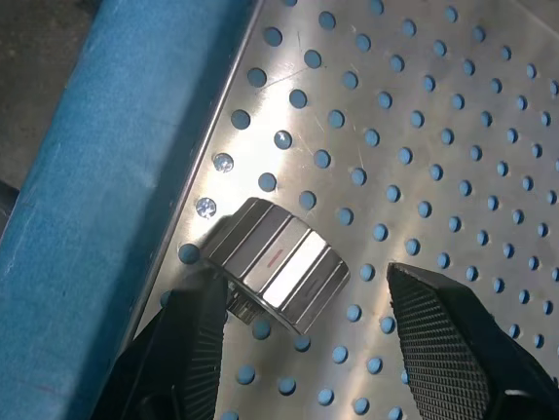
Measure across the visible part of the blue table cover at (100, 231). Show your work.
Physical size ≈ 4.1 cm
Edge pixels: (18, 197), (154, 254)
Size in the image = sqrt((154 - 18)^2 + (254 - 197)^2) = 147 px
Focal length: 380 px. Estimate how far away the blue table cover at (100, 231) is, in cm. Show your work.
Distance = focal length * physical size / size in the image = 380 * 4.1 / 147 = 10.6 cm
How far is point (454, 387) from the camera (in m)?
0.07
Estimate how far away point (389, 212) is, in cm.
15.7
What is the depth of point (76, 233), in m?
0.11
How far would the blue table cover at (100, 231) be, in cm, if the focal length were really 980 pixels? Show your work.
Distance = focal length * physical size / size in the image = 980 * 4.1 / 147 = 27.3 cm
